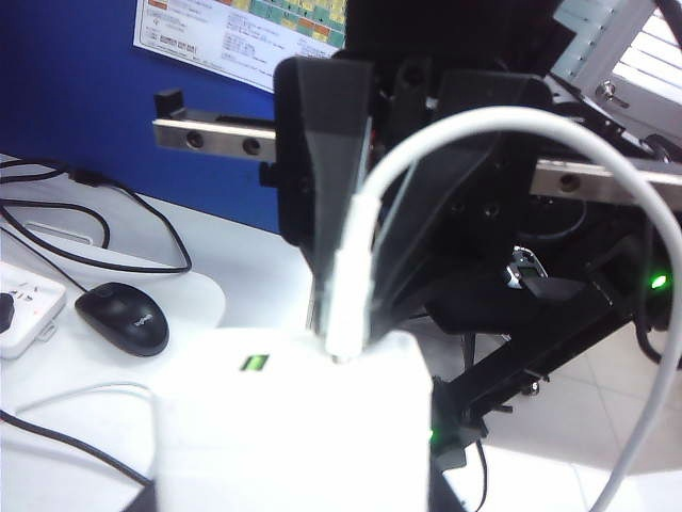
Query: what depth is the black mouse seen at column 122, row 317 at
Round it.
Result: 52 cm
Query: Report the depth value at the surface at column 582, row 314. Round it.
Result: 45 cm
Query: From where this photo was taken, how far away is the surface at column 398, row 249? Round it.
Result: 10 cm
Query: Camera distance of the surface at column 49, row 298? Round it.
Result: 51 cm
